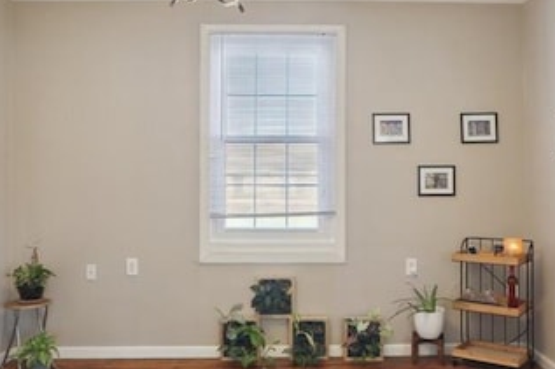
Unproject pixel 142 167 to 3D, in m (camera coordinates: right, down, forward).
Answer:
(-0.94, -0.12, 3.99)

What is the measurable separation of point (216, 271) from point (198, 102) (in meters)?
1.22

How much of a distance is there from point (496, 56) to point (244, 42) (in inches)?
71.8

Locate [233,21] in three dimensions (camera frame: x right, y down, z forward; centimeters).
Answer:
(-30, -115, 396)

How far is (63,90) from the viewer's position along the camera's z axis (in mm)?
4039

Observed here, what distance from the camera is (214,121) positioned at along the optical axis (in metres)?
3.99

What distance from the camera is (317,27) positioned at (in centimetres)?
391

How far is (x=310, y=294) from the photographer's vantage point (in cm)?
392

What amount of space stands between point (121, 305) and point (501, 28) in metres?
3.37

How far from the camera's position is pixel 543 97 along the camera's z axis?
3.52 meters

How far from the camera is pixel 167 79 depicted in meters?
3.99

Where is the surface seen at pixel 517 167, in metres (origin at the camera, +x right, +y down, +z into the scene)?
(1.75, -0.13, 3.83)

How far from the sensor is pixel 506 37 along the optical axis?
3853 mm

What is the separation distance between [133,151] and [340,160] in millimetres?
1469

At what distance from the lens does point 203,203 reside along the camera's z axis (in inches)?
156

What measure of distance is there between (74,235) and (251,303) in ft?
4.40

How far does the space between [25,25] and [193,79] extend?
4.06ft

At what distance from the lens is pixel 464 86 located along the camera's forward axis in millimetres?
3865
